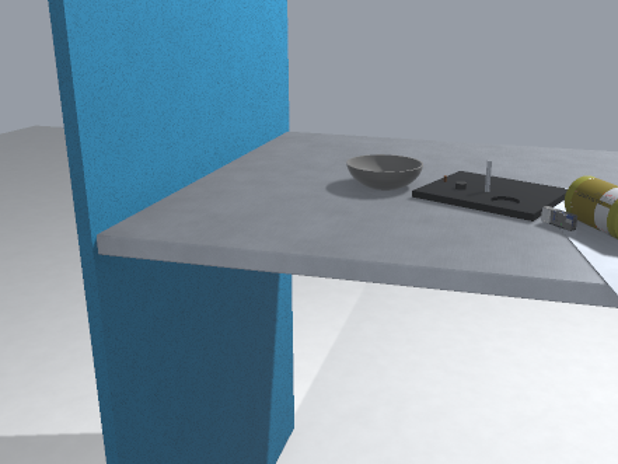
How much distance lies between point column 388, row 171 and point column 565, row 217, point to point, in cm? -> 29
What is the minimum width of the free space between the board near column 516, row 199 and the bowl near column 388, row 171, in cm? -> 2
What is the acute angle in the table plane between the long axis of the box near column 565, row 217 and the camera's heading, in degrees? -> 30
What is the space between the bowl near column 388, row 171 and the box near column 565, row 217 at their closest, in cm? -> 22
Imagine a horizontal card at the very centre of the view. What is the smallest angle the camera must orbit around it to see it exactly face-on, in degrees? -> 71
